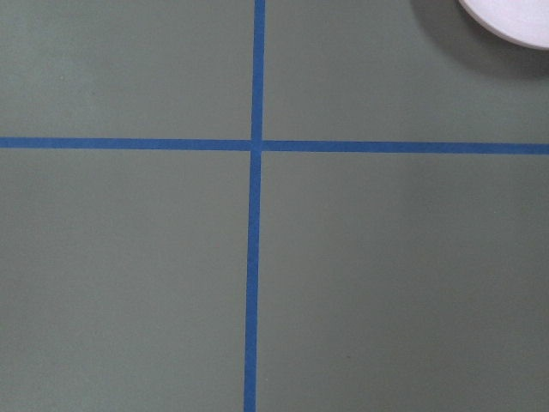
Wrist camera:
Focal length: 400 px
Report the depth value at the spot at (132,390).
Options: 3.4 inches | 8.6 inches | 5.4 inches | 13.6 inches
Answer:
13.6 inches
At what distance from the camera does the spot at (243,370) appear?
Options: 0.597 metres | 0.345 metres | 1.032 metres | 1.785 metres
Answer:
0.345 metres
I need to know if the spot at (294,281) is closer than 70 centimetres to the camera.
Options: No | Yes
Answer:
Yes
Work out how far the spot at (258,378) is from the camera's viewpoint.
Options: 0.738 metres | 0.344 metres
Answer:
0.344 metres
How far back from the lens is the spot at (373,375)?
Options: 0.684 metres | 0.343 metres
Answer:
0.343 metres
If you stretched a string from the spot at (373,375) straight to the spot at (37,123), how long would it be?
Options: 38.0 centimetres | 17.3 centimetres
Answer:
38.0 centimetres
